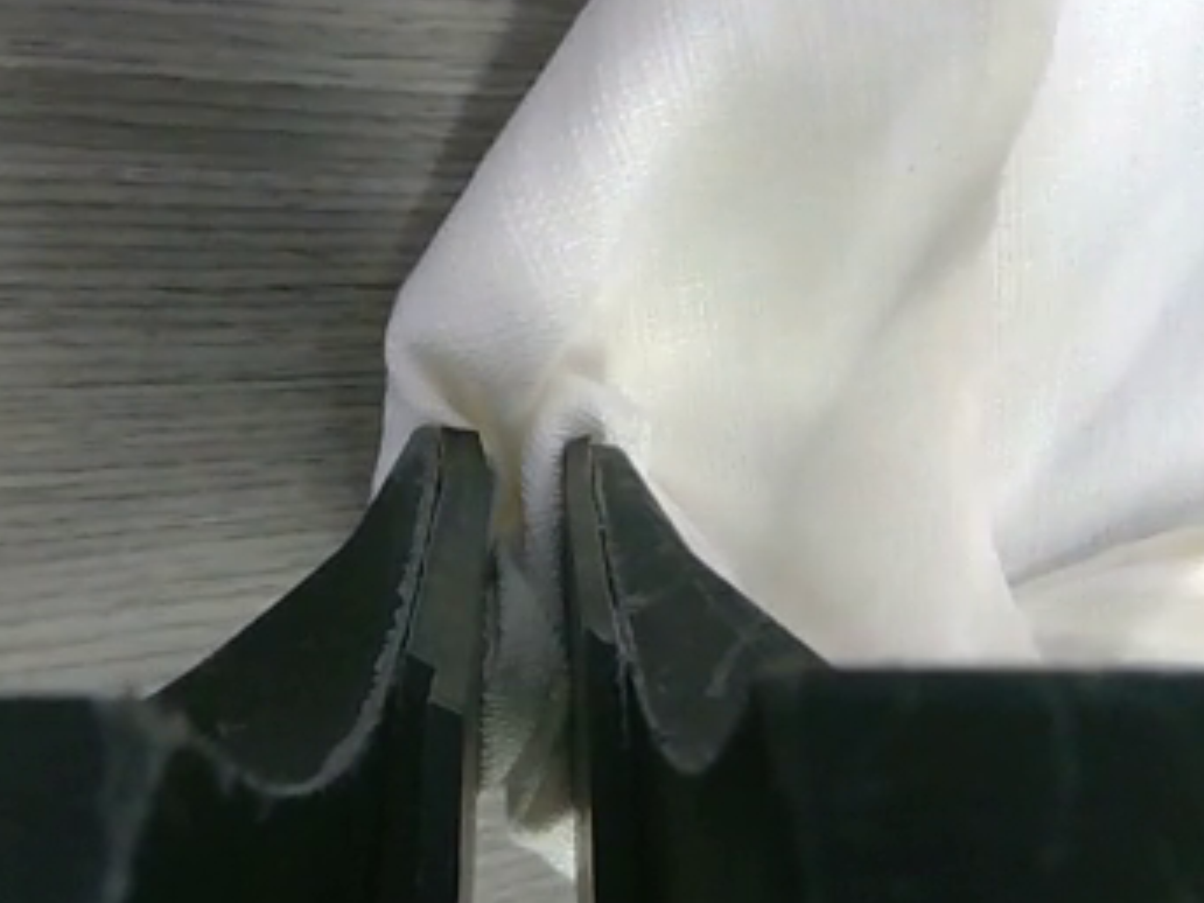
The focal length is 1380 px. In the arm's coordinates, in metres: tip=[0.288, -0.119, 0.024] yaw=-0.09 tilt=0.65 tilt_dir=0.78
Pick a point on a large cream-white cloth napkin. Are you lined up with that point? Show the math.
Large cream-white cloth napkin: pixel (1076, 197)
Spot straight below the gripper: (481, 420)
Error right in the image ≈ 0.091 m
Error up in the image ≈ 0.014 m
Image right, in the arm's axes = (cos(yaw), sin(yaw)) = (cos(-0.09), sin(-0.09)) = (0.996, -0.090)
Image up, in the arm's axes = (-sin(yaw), cos(yaw)) = (0.090, 0.996)
Move = error right × image right + error up × image up = 0.091 × (0.996, -0.090) + 0.014 × (0.090, 0.996) = (0.092, 0.006) m
Goal = tip + move = (0.288, -0.119) + (0.092, 0.006) = (0.380, -0.113) m
Distance to move = √(0.092² + 0.006²) = 0.092 m
Lined up (within 0.02 m)? 0.092 ≥ 0.02, so no
